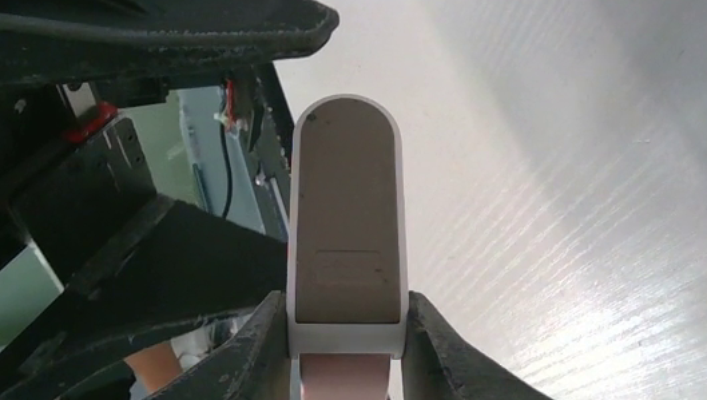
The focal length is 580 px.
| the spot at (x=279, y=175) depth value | 0.49m. |
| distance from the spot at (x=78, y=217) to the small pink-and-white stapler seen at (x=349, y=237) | 0.10m. |
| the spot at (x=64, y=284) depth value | 0.19m. |
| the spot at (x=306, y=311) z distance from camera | 0.12m. |
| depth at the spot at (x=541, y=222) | 0.19m. |
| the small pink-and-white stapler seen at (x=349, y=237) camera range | 0.13m. |
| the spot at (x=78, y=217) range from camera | 0.19m. |
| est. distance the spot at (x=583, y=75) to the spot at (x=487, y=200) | 0.07m. |
